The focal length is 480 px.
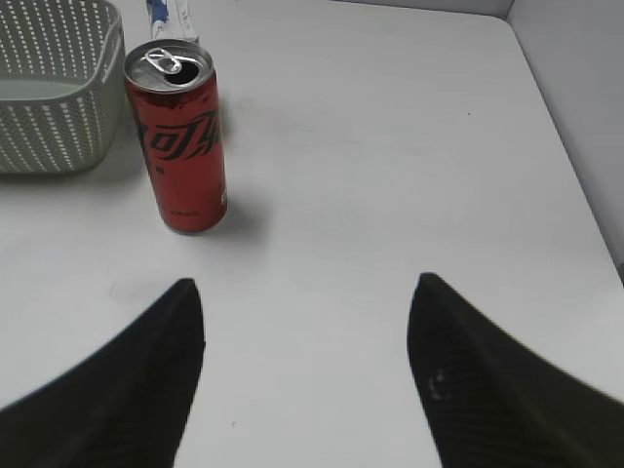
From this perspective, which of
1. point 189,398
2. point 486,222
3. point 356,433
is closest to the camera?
point 189,398

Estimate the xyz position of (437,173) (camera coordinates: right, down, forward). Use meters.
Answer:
(0.112, -0.039, 0.436)

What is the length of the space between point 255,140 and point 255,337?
0.20m

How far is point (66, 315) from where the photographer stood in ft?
1.06

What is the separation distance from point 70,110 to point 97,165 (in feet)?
0.27

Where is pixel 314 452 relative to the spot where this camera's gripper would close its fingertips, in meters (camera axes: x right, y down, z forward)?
(0.001, 0.113, 0.160)

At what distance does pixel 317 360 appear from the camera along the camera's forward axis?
0.32 metres

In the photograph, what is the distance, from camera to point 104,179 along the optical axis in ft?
1.31

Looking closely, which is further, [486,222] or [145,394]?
[486,222]

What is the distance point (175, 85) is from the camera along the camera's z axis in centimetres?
27.8

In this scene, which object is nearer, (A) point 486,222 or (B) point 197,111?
(B) point 197,111

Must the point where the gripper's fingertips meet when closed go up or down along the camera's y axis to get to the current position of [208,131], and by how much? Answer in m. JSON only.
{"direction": "up", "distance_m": 0.080}

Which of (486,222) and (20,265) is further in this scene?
(486,222)

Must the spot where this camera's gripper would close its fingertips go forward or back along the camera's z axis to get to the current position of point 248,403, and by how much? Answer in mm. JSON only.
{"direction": "forward", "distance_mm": 175}

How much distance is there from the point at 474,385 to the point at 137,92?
25.2 centimetres

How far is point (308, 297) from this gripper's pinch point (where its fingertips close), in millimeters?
227

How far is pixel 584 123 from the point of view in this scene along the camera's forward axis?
1.519 feet

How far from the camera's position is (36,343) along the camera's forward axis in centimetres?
30.9

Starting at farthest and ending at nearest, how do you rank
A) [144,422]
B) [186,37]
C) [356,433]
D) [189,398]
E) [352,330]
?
[186,37] > [352,330] > [356,433] > [189,398] > [144,422]

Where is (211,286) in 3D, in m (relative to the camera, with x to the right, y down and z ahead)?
(-0.074, 0.050, 0.346)

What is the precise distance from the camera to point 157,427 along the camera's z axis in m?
0.09

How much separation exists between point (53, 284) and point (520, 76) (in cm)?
50.6

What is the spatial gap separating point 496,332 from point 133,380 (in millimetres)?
65

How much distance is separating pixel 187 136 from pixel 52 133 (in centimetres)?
12.0

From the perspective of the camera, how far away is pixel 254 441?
11.12 inches

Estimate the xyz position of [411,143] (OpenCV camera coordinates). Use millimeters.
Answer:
(94, -70, 459)

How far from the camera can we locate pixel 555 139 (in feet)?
1.57
